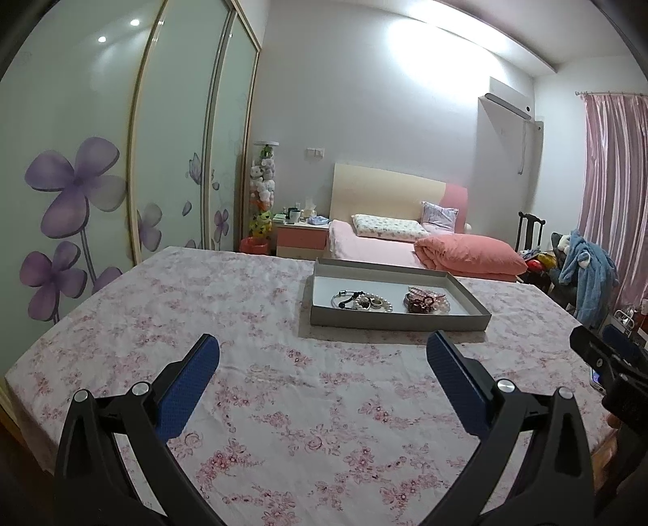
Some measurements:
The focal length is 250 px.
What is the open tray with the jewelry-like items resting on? The table with the flowery cover
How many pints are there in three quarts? There are six pints in three quarts.
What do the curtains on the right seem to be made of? They seem to be made of a shiny fabric.
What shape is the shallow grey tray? Rectangular
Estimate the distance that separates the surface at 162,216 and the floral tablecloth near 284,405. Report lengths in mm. about 1215 mm
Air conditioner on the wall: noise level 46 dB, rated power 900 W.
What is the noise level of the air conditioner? The air conditioner's noise level is 46 dB.
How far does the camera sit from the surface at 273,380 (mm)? about 258 mm
